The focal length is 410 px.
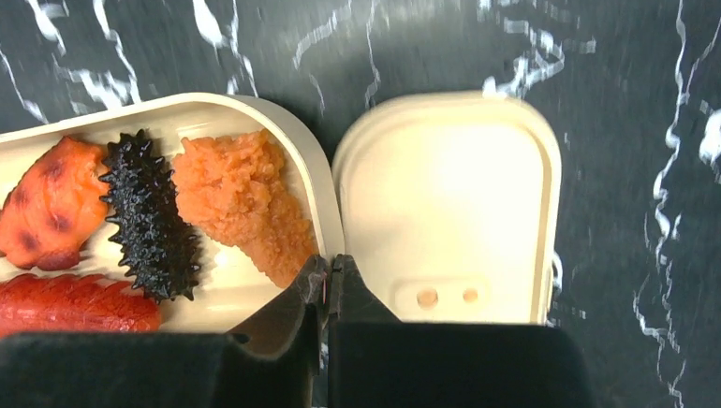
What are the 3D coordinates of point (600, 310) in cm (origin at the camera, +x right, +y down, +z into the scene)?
(12.3, 5.5, 20.8)

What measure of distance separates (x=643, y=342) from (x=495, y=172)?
131 mm

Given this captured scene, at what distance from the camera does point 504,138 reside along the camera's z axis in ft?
0.57

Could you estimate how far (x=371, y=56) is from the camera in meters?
0.17

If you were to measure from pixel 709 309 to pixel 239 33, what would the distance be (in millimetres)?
263

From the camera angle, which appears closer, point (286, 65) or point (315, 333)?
point (315, 333)

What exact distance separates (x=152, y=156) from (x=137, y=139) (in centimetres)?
1.0

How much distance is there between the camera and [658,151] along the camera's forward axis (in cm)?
18.3

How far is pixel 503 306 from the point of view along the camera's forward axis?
0.20 m

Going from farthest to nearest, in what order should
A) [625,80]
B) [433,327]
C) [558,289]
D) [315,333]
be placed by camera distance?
[558,289]
[625,80]
[315,333]
[433,327]

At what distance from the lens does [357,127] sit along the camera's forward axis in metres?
0.18

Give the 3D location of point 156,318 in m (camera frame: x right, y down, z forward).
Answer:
(-0.090, 0.051, 0.175)

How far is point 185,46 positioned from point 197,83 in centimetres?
1.6

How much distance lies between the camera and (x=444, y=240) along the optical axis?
19.0 centimetres

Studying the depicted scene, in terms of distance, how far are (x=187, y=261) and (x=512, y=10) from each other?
0.17m

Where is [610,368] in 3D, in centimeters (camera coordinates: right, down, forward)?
(13.6, 9.0, 22.0)

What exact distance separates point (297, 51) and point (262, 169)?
0.195ft

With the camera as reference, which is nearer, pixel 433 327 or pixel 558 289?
pixel 433 327

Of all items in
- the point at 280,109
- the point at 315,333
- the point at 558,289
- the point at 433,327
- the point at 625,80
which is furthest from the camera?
the point at 558,289

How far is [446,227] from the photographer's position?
0.19 m

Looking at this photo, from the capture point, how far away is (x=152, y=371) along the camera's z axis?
0.099ft

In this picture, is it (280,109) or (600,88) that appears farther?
(600,88)

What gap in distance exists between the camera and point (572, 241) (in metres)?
0.20
